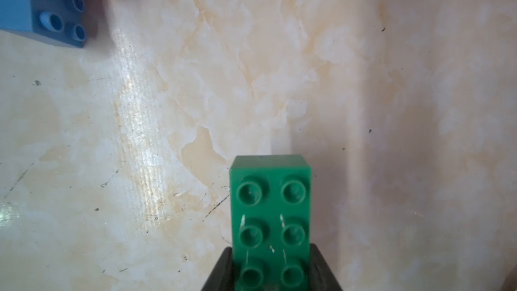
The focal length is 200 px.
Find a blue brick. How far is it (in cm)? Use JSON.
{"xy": [36, 8], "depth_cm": 10.4}
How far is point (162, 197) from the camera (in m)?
0.155
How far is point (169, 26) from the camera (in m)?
0.138
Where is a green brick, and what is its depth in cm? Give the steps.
Pixel: (269, 180)
Opposite edges: (232, 240), (308, 239)
Apparent size = sqrt((308 - 232)^2 + (240 - 239)^2) = 76 px
Real size: about 3.1 cm
Depth = focal length * real size / apparent size = 200 * 3.1 / 76 = 8.2 cm
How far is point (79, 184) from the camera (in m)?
0.146
